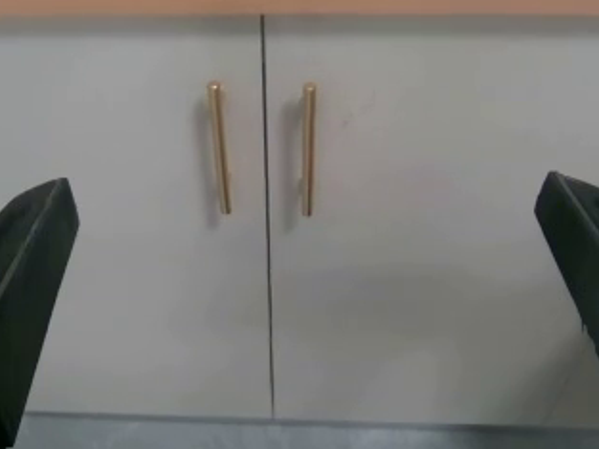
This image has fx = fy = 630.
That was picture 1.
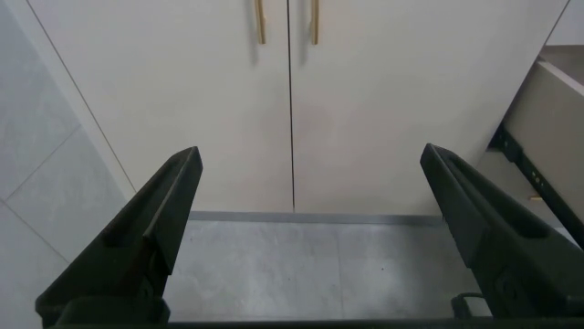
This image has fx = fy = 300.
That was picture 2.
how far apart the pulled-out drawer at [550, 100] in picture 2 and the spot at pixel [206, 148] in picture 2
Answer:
about 0.587 m
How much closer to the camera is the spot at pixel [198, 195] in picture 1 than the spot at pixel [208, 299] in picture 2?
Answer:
0.128 m
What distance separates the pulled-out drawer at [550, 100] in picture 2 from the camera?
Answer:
about 0.443 m
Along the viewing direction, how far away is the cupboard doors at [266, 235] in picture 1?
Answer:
about 0.634 m
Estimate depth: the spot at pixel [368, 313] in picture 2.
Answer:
about 0.691 m
